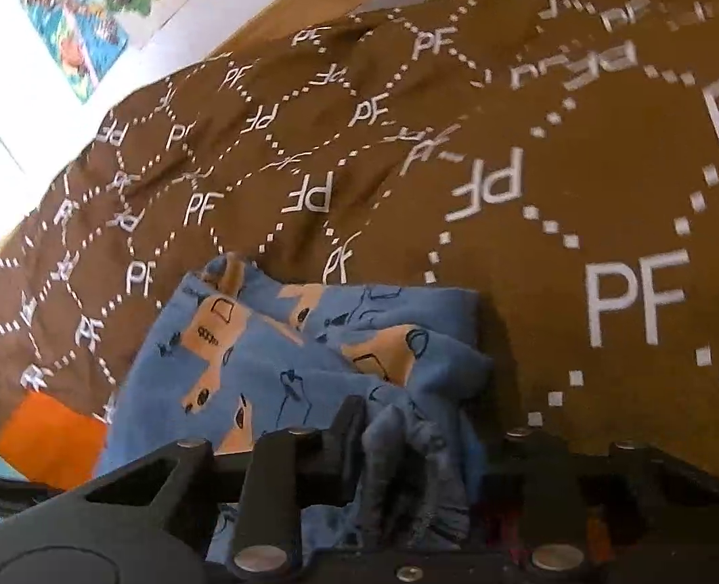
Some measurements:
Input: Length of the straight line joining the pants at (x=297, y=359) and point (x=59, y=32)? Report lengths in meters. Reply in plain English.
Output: Roughly 0.914 m in a straight line.
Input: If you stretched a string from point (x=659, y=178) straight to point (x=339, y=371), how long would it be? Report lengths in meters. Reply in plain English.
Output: The distance is about 0.120 m.
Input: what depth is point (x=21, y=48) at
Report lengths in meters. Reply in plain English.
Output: Maybe 0.815 m.
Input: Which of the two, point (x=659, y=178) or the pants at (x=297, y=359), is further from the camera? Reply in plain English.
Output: That's the pants at (x=297, y=359).
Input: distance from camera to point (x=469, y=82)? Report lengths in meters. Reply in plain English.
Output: 0.320 m or so.
